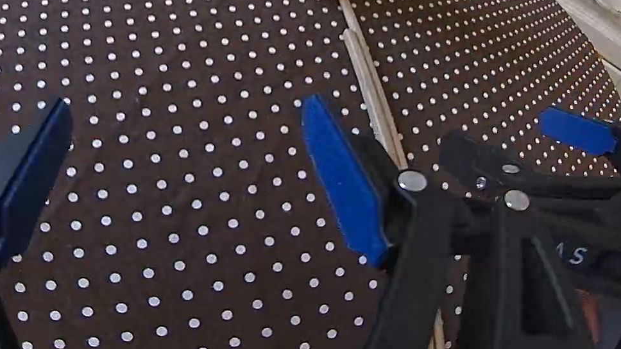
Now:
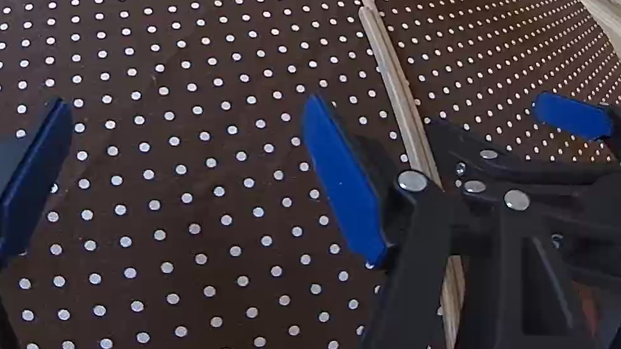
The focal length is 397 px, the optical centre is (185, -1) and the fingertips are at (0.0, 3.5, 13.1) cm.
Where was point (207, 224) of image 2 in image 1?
[186, 234]
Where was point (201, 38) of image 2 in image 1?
[182, 61]
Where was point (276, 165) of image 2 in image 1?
[251, 180]
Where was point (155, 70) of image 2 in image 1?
[138, 93]
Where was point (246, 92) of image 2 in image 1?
[223, 111]
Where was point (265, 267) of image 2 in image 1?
[238, 275]
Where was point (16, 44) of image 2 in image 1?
[10, 68]
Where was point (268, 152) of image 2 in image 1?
[243, 168]
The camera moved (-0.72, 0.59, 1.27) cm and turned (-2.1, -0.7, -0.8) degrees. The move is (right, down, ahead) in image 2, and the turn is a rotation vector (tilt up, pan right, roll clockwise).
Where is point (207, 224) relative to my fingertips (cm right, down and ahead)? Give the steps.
In image 1: (186, 234)
Lens distortion: too large to triangulate
Depth by eye ≈ 12.6 cm
Right of the camera ≈ 0.8 cm
Down from the camera ≈ 8.1 cm
Offset = (right, down, depth) - fingertips = (0.8, 8.1, 12.6) - (0.0, 3.5, 13.1) = (0.8, 4.6, -0.5) cm
Between the fingers? no
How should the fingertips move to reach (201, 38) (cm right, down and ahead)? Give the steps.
In image 1: (182, 61)
Lens distortion: small
Without the rotation = (182, 61) rotated by (2.1, 0.7, 0.8) degrees = (186, 46)
Parallax in x = 186 - 201 = -15 px
Pixels from centre = 186 - 185 = 1 px
Depth = (focal length · move right - pixels from centre · move ahead) / parallax = (397 · (-0.72) - 1 · 1.27) / (-15) = (-285.84 - 1.27) / (-15) = -287.11 / (-15) = 19.1 cm
Right of the camera = (x - centre x) · depth / focal length = (201 - 185) · 19.1 / 397 = 0.8 cm
Down from the camera = (y - centre y) · depth / focal length = (38 - (-1)) · 19.1 / 397 = 1.9 cm
Offset = (right, down, depth) - fingertips = (0.8, 1.9, 19.1) - (0.0, 3.5, 13.1) = (0.8, -1.6, 6.0) cm
Between the fingers? no
